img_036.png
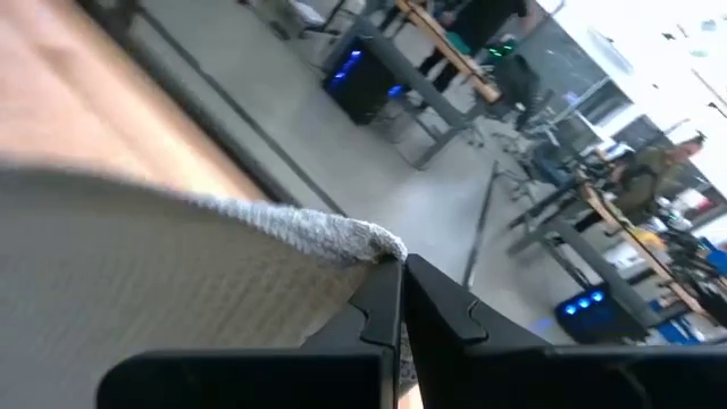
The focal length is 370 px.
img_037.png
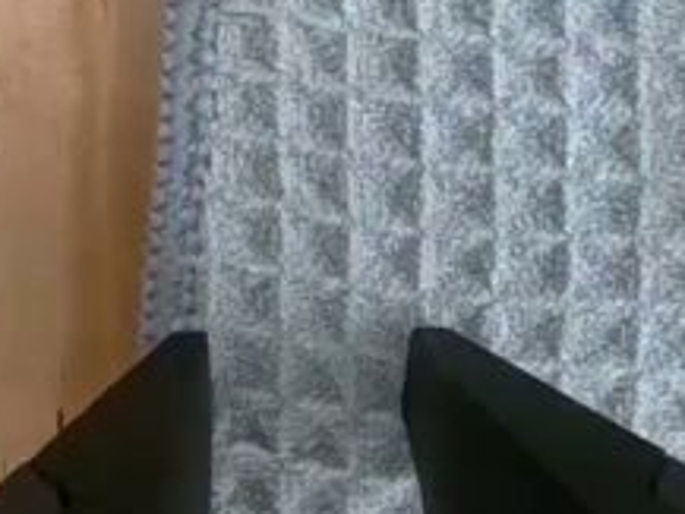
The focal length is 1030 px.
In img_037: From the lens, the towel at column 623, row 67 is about 0.3ft away.
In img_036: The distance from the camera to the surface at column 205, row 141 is 1.6ft.
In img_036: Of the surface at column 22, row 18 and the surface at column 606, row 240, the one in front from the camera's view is the surface at column 22, row 18.
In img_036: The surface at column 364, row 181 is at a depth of 7.4ft.
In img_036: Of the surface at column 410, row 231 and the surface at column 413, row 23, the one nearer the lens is the surface at column 410, row 231.
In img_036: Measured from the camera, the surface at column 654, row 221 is 8.9ft away.
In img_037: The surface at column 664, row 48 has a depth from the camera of 0.3ft.
